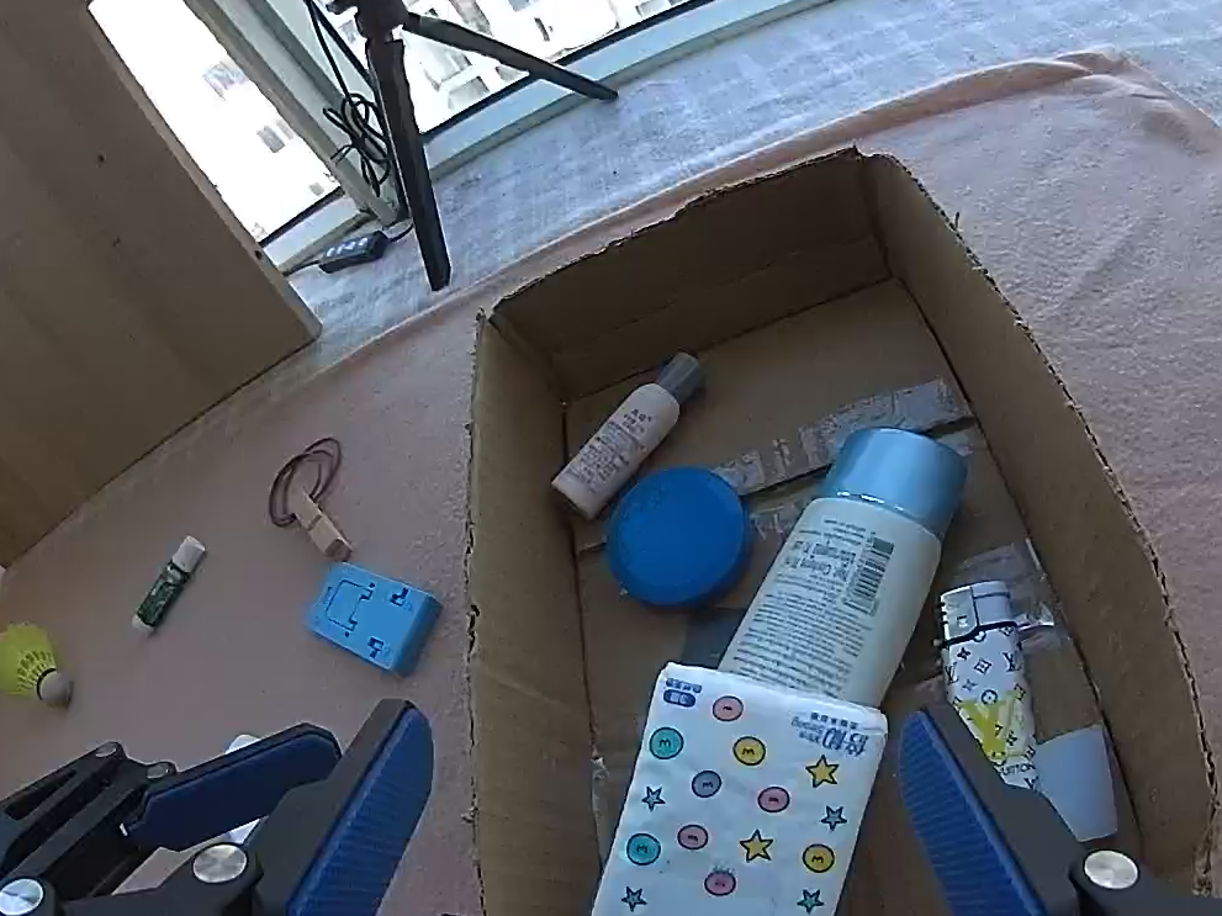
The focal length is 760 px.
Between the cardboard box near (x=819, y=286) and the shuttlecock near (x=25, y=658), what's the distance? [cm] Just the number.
58.5
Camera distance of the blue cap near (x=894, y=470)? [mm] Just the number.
216
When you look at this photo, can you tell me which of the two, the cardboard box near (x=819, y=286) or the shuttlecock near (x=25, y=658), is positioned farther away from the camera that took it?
shuttlecock
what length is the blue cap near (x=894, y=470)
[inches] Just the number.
1.5
